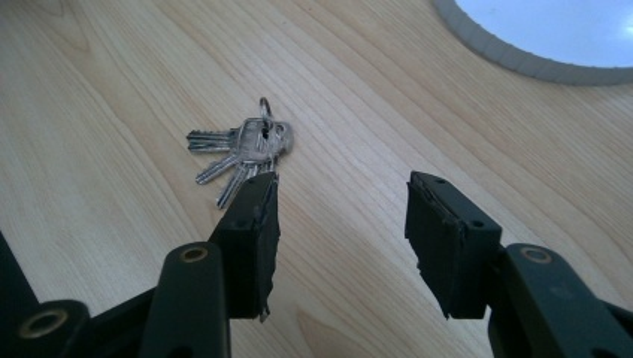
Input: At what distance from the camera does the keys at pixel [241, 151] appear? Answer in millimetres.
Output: 179 mm
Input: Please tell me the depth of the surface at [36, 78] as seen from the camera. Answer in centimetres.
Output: 20.9 cm
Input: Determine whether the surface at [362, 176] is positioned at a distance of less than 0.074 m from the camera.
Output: no
